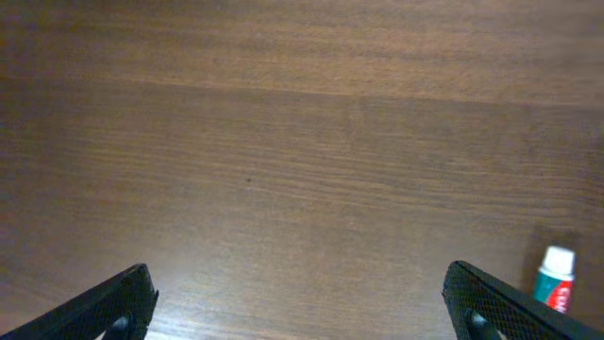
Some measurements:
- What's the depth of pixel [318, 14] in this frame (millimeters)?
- 301 mm
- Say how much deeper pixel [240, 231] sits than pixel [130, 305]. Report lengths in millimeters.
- 235 mm
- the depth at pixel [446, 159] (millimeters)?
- 283 mm
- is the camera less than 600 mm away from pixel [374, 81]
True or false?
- true
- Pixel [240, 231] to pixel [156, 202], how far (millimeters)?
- 101 mm
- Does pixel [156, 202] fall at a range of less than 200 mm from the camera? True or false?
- false
